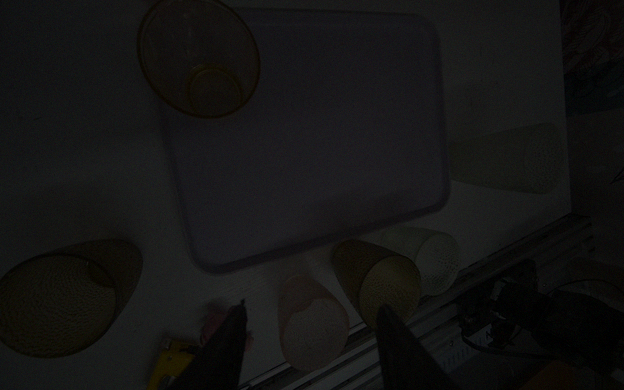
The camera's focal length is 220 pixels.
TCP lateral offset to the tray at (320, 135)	right 1.7 centimeters
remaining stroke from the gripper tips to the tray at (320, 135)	22.5 centimeters
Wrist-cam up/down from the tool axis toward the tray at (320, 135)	up
